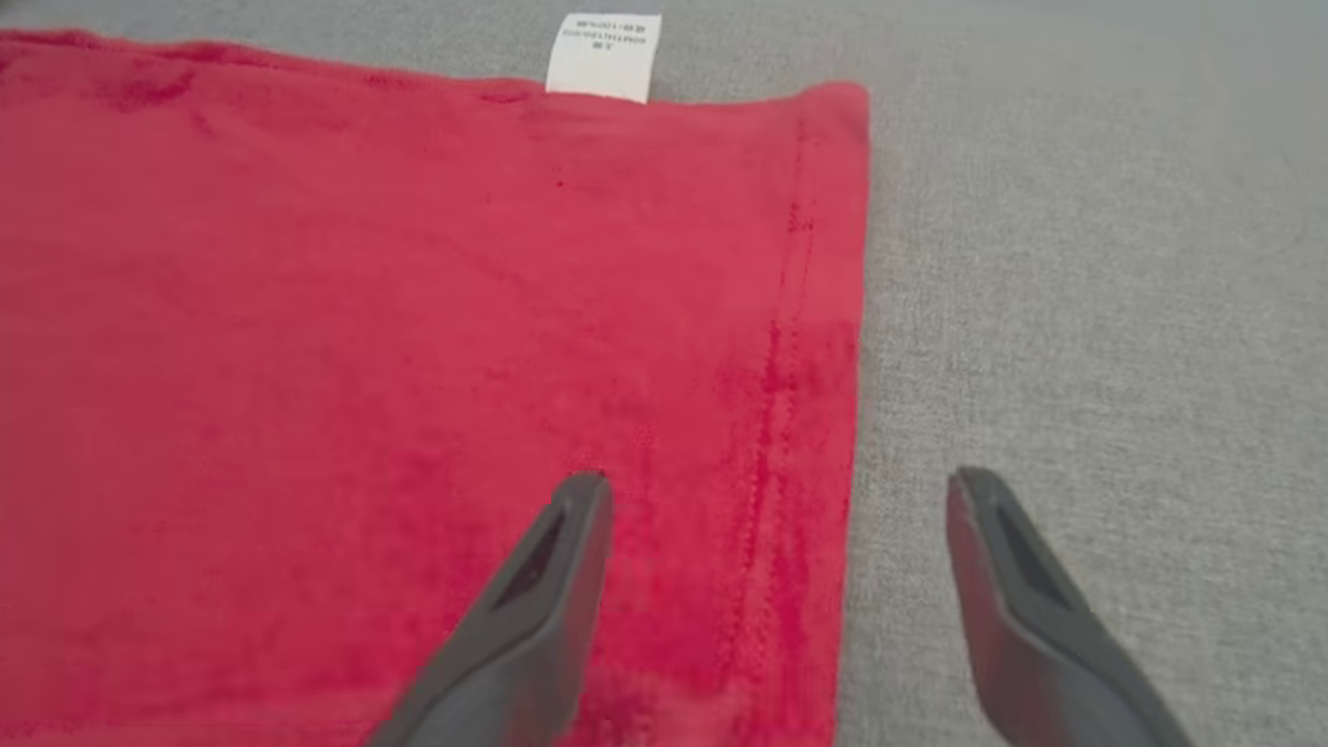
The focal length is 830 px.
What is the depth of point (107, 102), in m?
0.20
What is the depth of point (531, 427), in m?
0.15
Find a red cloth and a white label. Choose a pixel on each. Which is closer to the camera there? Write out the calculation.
Red cloth: at (246, 299), depth ≈ 16.2 cm
White label: at (605, 41), depth ≈ 21.3 cm
Comparison: 16.2 < 21.3
Answer: red cloth
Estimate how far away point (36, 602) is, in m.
0.12
